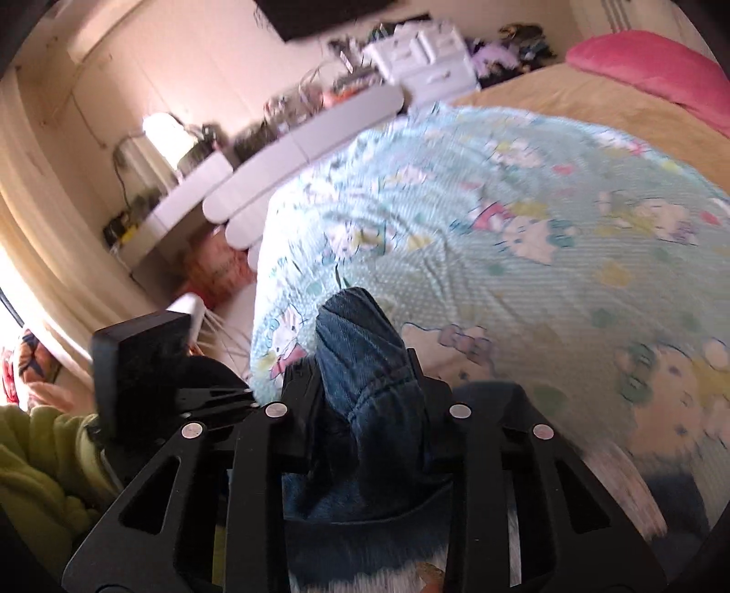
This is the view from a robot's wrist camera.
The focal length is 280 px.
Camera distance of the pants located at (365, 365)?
I'd estimate 12.8 cm.
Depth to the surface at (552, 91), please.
About 47.2 cm from the camera.
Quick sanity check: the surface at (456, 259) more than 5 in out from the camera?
Yes
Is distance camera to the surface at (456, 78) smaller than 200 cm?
Yes
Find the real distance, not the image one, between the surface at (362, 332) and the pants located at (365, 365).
About 1.7 cm, straight-line.
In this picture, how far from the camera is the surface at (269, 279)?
Approximately 42.5 cm.
